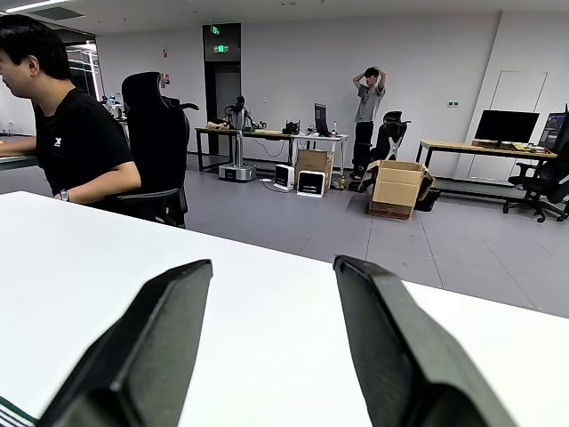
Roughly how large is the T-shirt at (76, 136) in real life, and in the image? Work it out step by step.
Real size: about 29.8 cm
Edge pixels: (37, 155), (114, 120)
Apparent size = sqrt((114 - 37)^2 + (155 - 120)^2) = 85 px
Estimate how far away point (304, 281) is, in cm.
36.0
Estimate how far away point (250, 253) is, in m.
0.421
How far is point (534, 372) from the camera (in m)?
0.246
